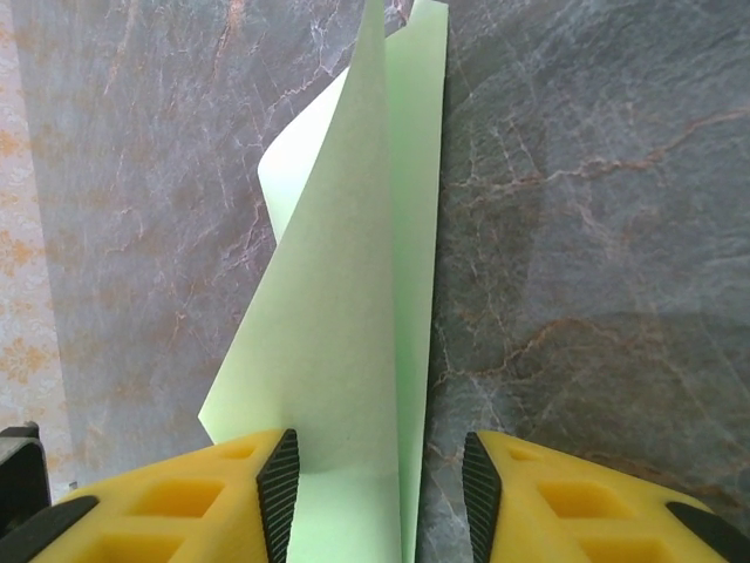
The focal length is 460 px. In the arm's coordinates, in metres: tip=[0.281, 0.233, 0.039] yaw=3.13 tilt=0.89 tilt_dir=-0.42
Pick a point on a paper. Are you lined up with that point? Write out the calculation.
Paper: at (326, 360)
Spot straight below the gripper: (457, 415)
Error right in the picture ≈ -0.008 m
Error up in the picture ≈ 0.019 m
Picture right, in the arm's axes = (cos(yaw), sin(yaw)) = (cos(3.13), sin(3.13)) = (-1.000, 0.012)
Picture up, in the arm's axes = (-sin(yaw), cos(yaw)) = (-0.012, -1.000)
Move = error right × picture right + error up × picture up = -0.008 × (-1.000, 0.012) + 0.019 × (-0.012, -1.000) = (0.008, -0.019) m
New position = tip + move = (0.281, 0.233) + (0.008, -0.019) = (0.289, 0.214) m
Length of the move = √(0.008² + (-0.019)²) = 0.021 m
Lined up (within 0.02 m)? 0.021 ≥ 0.02, so no
